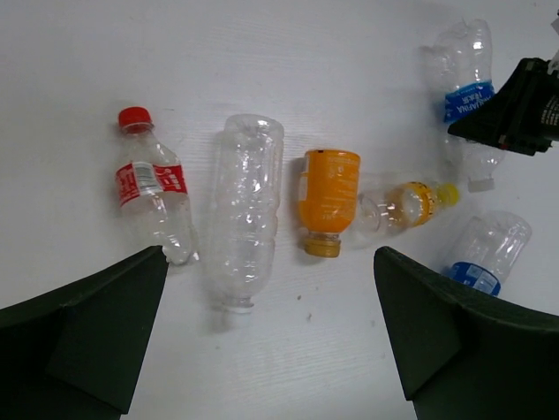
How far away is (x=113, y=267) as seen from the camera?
118mm

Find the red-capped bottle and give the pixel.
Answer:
[152,198]

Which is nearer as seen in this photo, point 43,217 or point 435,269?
point 43,217

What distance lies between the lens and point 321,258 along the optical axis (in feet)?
1.348

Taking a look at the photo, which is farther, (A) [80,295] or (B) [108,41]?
(B) [108,41]

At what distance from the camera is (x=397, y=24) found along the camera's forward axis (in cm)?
47.2

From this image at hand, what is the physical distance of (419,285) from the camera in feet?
0.325

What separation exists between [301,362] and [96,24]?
41.7 centimetres

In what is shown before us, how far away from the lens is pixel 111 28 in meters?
0.346

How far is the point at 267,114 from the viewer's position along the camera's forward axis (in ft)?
1.305

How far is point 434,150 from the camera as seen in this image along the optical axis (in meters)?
0.481

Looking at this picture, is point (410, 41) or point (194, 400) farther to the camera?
point (410, 41)

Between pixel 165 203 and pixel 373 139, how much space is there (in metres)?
0.277

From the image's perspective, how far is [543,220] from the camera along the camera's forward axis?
553mm

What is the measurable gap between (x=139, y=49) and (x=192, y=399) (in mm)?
363

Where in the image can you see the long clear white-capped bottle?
(242, 206)

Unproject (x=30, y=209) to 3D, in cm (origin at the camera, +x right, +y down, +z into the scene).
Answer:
(-22.6, -0.1, 31.2)

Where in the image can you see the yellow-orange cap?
[449, 194]

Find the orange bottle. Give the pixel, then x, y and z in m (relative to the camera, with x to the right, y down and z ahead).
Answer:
[328, 198], at (0.052, -0.012, 0.360)

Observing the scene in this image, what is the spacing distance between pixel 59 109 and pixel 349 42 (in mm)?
341

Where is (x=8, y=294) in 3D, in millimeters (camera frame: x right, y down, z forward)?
(-240, 75, 303)
